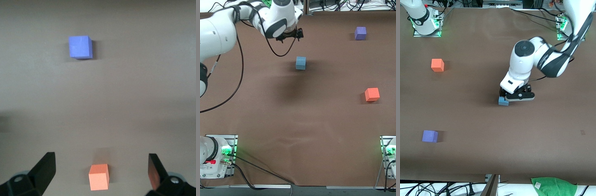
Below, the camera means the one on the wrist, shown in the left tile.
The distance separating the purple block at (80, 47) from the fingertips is 38.6 cm.
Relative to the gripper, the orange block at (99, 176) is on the left.
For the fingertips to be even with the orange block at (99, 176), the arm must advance 34.8 cm.
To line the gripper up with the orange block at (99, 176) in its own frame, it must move 25.0 cm down.
